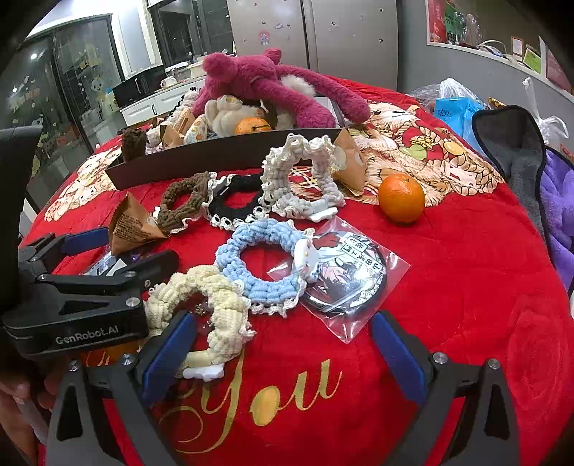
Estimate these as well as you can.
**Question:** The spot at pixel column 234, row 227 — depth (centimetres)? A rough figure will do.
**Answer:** Approx. 16 centimetres.

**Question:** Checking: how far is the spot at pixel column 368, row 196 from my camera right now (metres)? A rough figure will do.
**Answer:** Approx. 0.17 metres.

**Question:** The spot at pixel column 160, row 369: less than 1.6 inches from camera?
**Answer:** No.

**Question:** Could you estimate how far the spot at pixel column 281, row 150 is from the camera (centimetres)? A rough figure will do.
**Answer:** Approx. 13 centimetres.

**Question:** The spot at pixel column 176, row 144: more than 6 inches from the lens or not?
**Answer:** Yes.

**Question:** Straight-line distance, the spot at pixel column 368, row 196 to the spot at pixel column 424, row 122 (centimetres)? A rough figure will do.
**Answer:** Approx. 19 centimetres.

